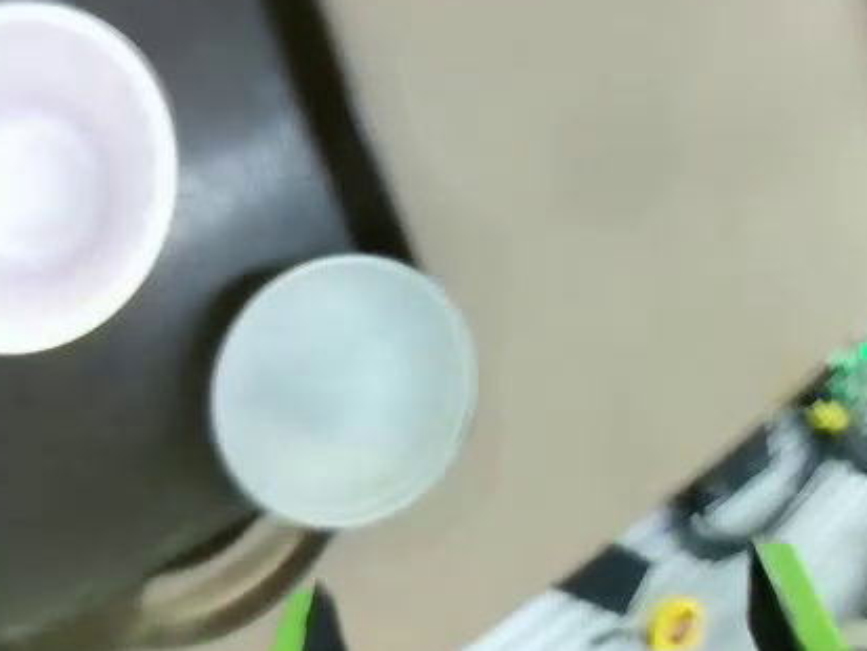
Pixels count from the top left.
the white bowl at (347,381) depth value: 35.5 centimeters.
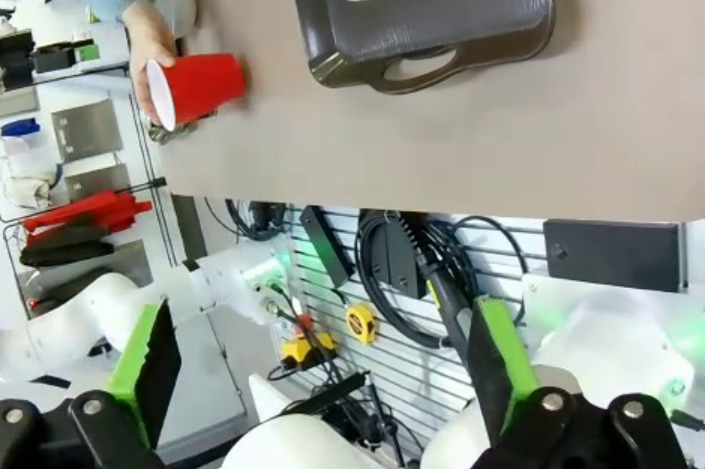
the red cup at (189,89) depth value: 65.6 centimeters.
